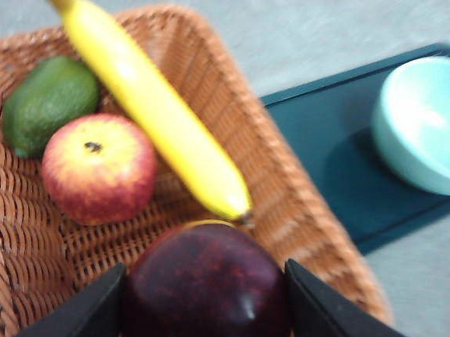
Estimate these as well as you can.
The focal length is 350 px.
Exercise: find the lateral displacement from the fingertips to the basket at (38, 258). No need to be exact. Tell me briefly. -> Estimate: 105 mm left.
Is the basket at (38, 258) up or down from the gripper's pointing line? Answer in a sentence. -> You'd move down.
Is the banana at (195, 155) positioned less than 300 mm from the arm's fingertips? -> Yes.
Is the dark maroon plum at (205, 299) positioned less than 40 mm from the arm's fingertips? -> Yes.
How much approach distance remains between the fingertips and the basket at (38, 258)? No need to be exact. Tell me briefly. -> 84 mm forward.
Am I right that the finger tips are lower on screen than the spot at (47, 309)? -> No.
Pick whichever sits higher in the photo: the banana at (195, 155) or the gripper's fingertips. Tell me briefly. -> In the photo, the banana at (195, 155) appears higher than the gripper's fingertips.
